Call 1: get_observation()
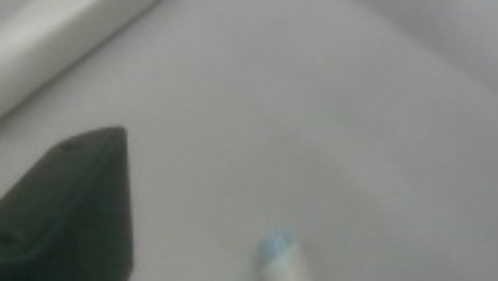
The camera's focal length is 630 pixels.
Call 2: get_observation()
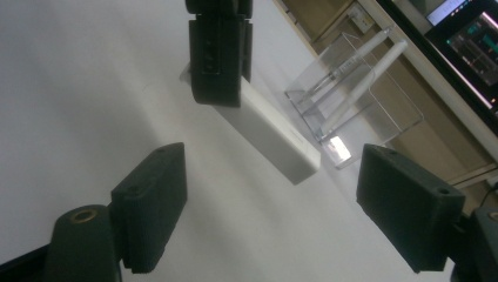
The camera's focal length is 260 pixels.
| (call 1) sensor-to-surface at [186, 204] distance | 19.7 cm |
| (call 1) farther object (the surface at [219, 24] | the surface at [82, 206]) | the surface at [219, 24] |
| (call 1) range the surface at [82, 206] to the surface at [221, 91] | 14.1 cm |
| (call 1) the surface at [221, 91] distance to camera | 21.7 cm |
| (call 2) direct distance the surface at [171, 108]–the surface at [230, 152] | 6.2 cm |
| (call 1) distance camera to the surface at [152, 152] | 20.7 cm |
